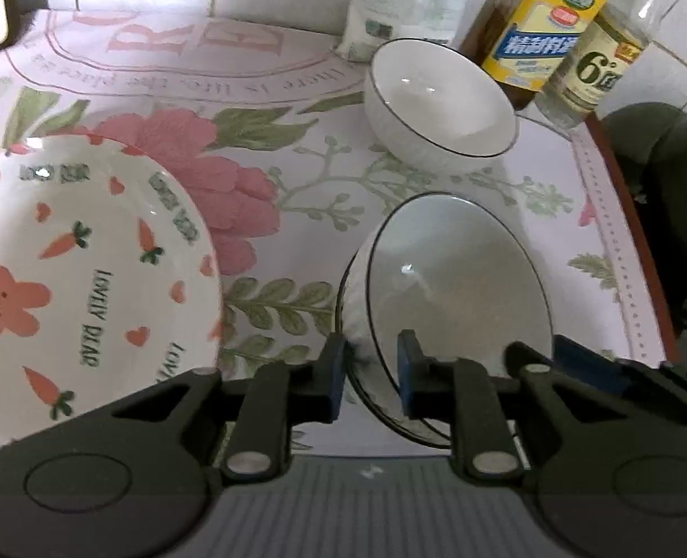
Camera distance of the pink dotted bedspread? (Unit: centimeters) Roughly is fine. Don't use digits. not in view
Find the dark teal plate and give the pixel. no dark teal plate in view
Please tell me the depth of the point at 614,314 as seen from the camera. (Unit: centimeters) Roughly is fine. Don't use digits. twenty-nine centimetres
